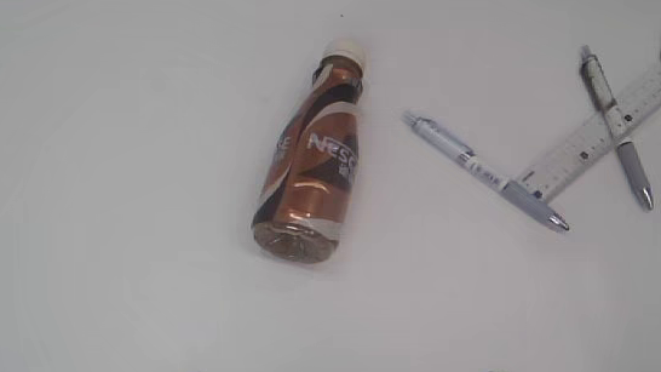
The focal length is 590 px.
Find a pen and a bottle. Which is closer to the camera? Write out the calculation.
Pen: pixel (425, 129), depth ~ 45.2 cm
Bottle: pixel (304, 199), depth ~ 36.9 cm
Compare the depths: 36.9 < 45.2
Closer to the camera: bottle
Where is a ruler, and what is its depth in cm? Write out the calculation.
Pixel: (552, 172)
Edge pixels: (587, 119), (611, 148)
Size in pixels = sqrt((611 - 587)**2 + (148 - 119)**2) = 38 px
Real size ~ 2.9 cm
Distance = focal length * real size / size in pixels = 590 * 2.9 / 38 = 45.0 cm
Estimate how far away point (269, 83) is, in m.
0.46
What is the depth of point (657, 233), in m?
0.45
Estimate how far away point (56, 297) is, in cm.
39.0
